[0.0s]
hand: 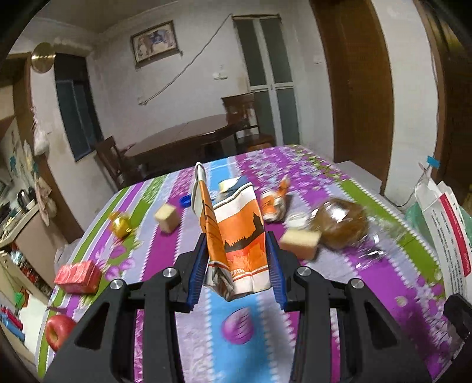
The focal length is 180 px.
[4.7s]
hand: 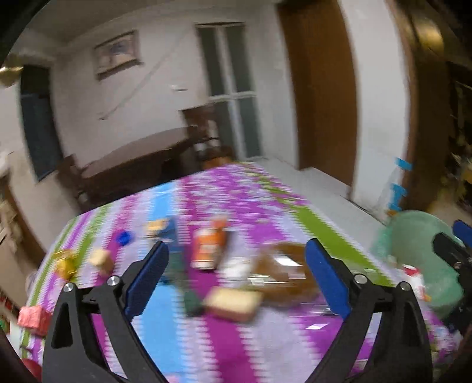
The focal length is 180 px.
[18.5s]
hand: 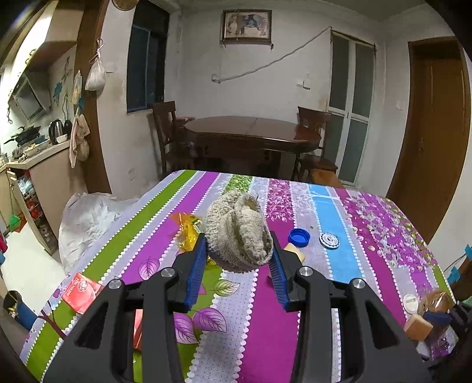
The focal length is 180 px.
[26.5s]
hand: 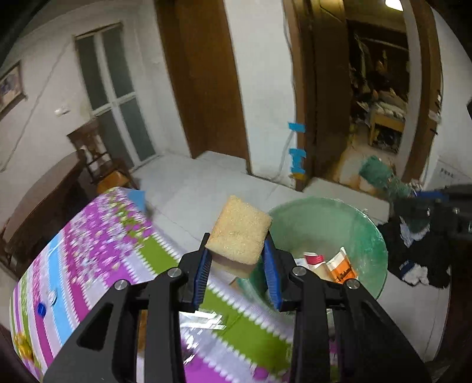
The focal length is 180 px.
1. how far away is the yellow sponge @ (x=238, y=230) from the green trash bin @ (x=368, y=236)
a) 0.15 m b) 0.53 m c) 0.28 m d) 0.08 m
c)
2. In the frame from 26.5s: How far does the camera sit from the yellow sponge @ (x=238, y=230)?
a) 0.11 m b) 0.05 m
a)
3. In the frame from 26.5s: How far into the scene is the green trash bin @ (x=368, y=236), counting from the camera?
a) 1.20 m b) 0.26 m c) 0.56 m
b)
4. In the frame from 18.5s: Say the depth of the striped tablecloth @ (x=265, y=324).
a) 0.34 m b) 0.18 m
b)
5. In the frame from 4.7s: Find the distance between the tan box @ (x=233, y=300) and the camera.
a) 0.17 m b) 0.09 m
a)
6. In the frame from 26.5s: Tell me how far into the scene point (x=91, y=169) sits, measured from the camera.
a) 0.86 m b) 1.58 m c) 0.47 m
b)
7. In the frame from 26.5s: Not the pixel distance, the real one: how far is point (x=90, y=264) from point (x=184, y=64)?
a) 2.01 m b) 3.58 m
a)
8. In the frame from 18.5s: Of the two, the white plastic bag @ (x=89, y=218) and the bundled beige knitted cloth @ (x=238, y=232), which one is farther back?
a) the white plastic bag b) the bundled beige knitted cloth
a)
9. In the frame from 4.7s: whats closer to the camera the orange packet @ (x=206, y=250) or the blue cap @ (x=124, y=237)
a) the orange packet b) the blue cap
a)
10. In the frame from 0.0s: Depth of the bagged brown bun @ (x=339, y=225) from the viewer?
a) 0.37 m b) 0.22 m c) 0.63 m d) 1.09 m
b)
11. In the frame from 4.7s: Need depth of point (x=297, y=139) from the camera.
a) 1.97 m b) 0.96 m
a)
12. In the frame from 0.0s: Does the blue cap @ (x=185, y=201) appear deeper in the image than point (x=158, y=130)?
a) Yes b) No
b)
